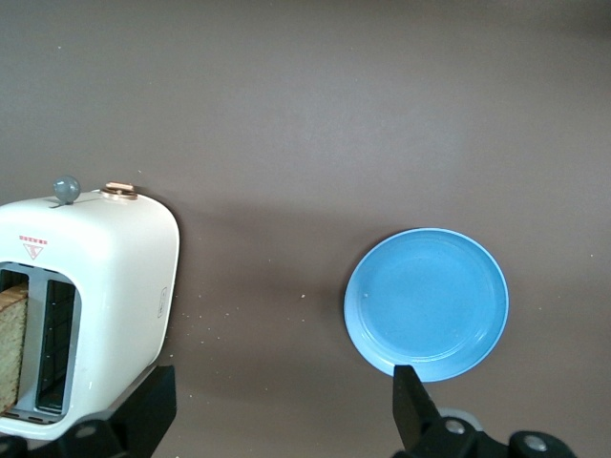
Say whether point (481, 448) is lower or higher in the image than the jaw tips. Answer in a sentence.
Point (481, 448) is lower in the image.
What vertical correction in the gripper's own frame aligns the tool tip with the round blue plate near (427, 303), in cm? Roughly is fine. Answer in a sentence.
The up/down offset of the round blue plate near (427, 303) from the tool axis, in the tool frame, is 5 centimetres down.
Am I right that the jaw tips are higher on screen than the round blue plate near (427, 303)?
No.
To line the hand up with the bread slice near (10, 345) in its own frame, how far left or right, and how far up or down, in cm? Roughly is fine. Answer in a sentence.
The sideways and vertical offset from the gripper's axis to the bread slice near (10, 345) is 25 centimetres to the left and 5 centimetres down.
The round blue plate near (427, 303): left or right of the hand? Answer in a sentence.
To line up with the round blue plate near (427, 303), the gripper must shift right.
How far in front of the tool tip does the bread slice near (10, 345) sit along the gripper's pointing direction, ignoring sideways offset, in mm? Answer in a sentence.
Along the tool axis, the bread slice near (10, 345) sits beyond the tool tip by 149 millimetres.
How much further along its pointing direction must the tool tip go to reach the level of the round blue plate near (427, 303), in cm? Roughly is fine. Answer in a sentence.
The axial distance from the jaws to the round blue plate near (427, 303) is 30 centimetres.
